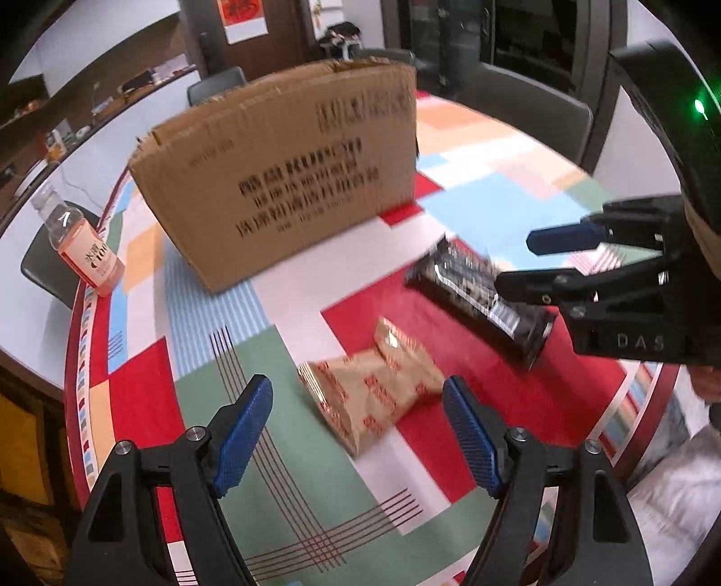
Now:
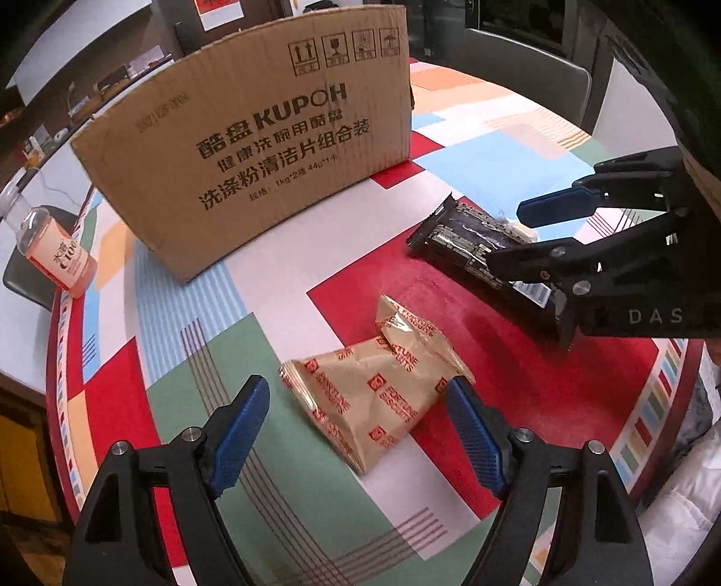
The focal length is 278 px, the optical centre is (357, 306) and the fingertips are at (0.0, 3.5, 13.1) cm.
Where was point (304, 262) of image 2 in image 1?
[318, 286]
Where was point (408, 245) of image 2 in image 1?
[405, 277]
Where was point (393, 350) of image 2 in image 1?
[385, 359]
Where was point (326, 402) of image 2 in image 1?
[331, 395]
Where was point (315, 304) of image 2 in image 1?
[327, 321]
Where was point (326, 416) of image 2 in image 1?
[331, 406]
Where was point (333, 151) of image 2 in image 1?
[347, 194]
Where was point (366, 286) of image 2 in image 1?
[368, 309]
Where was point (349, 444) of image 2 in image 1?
[347, 429]
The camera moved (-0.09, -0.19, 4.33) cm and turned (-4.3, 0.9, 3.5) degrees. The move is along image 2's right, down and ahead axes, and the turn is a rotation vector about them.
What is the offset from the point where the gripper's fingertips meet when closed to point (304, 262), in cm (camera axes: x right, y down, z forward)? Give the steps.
Match in image 1: (318, 286)
Lens distortion: small
Without the rotation = (318, 286) rotated by (4.3, -0.9, -3.5) degrees = (311, 267)
Shift in x = 311 - 304 = 7 px, too small to triangulate
Estimated depth ≈ 19.3 cm
Right of the camera = (x - centre x) × depth / focal length = (304 - 357) × 19.3 / 278 = -3.7 cm
Down from the camera = (y - centre y) × depth / focal length = (262 - 306) × 19.3 / 278 = -3.1 cm
From the fingertips = (right, down, depth) - fingertips = (-3.7, -3.1, 19.3) - (0.0, 3.5, 13.1) = (-3.7, -6.6, 6.2) cm
Would the fingertips close on that exact spot? no
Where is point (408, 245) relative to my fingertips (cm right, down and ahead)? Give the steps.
Match in image 1: (405, 277)
Lens distortion: too large to triangulate
Estimated depth ≈ 17.8 cm
Right of the camera ≈ 3.4 cm
Down from the camera ≈ -4.0 cm
From the fingertips = (right, down, depth) - fingertips = (3.4, -4.0, 17.8) - (0.0, 3.5, 13.1) = (3.4, -7.5, 4.7) cm
Would the fingertips close on that exact spot? no
